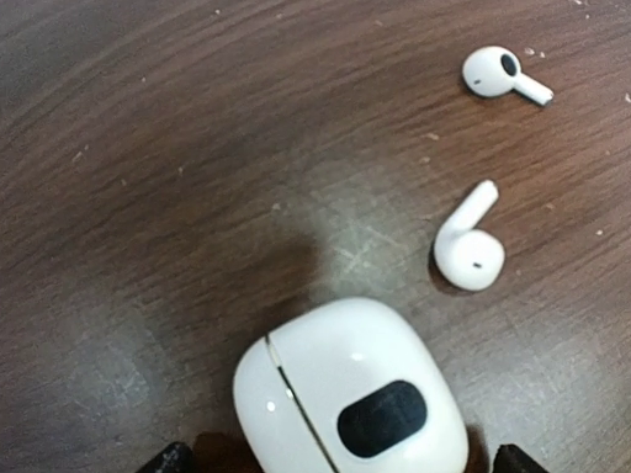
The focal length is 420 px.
To get my fingers lined up with the white earbud located at (470, 256), which way and how far do I move sideways? Answer: Right 3.0 centimeters
From the wrist cam's point of view, where is the charging case located at (349, 415) relative to the gripper's aim, horizontally and vertically? Answer: Right 0.1 centimeters, up 2.6 centimeters
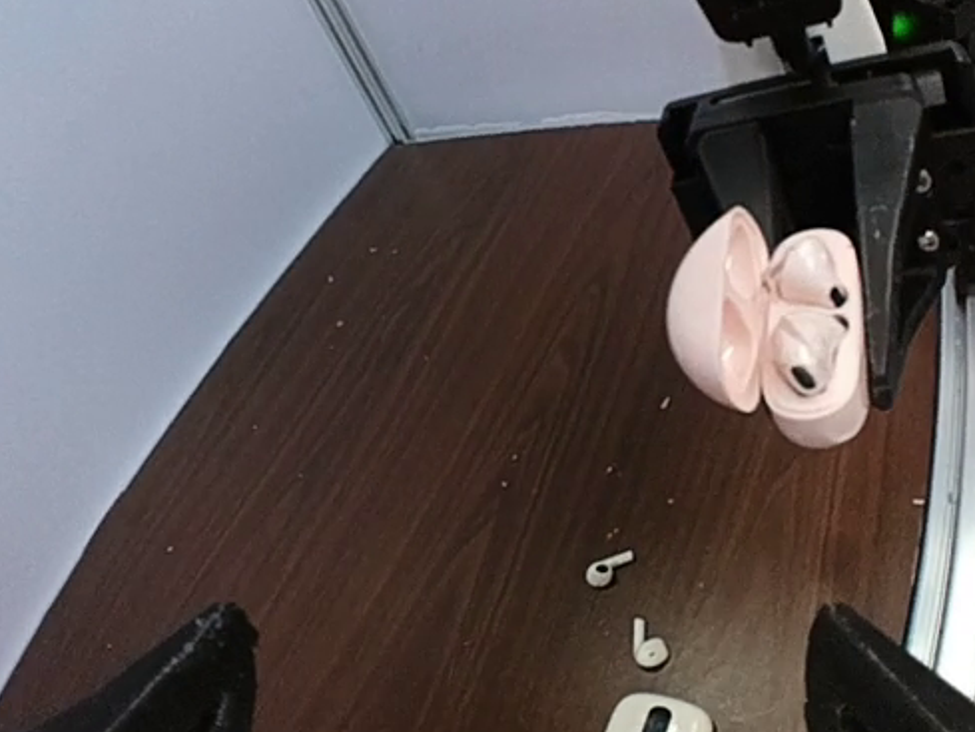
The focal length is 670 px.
To get my fingers lined up with the white earbud located at (806, 338), which way and how far do I move sideways? Answer: Right 5.5 centimeters
From the wrist cam's point of view, where is the charging case located at (726, 308) relative to the gripper's aim, horizontally and vertically? Answer: Right 3.9 centimeters, up 3.3 centimeters
